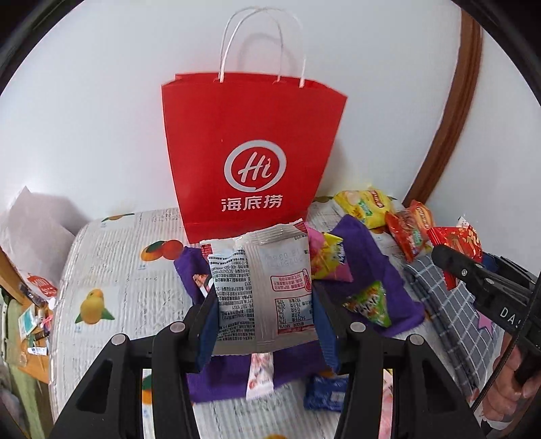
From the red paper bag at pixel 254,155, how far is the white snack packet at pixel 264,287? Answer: 196 mm or so.
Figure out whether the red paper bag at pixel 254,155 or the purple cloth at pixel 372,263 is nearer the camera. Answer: Pretty sure it's the red paper bag.
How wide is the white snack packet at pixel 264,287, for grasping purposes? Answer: 51 mm wide.
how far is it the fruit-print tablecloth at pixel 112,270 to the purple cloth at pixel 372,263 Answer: Straight line: 477 mm.
